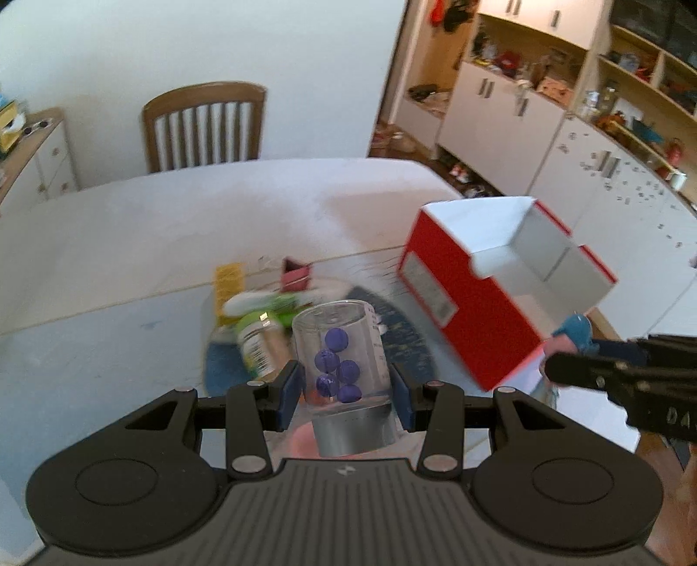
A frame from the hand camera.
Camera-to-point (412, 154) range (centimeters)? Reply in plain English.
The estimated depth of point (412, 154) from the camera is 270 cm.

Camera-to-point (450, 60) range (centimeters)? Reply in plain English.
The estimated depth of point (450, 60) from the camera is 233 cm.

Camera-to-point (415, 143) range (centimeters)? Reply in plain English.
The estimated depth of point (415, 143) from the camera is 278 cm.

